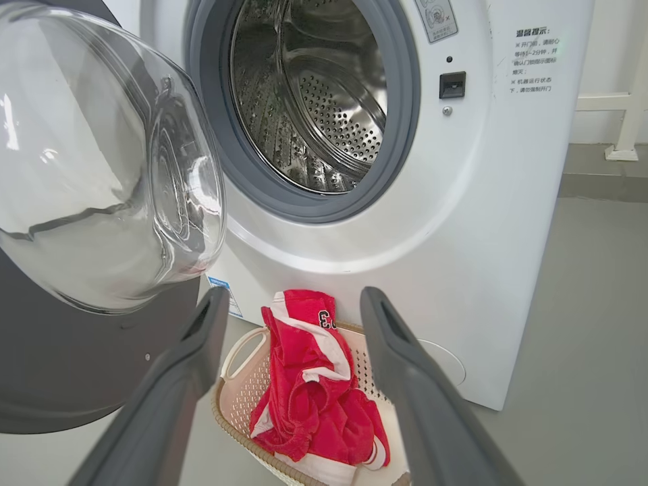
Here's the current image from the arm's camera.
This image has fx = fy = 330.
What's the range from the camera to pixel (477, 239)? 39.5 cm
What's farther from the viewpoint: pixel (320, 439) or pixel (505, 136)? pixel (320, 439)
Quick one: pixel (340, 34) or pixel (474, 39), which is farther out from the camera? pixel (340, 34)
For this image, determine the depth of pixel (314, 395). 50.4 cm
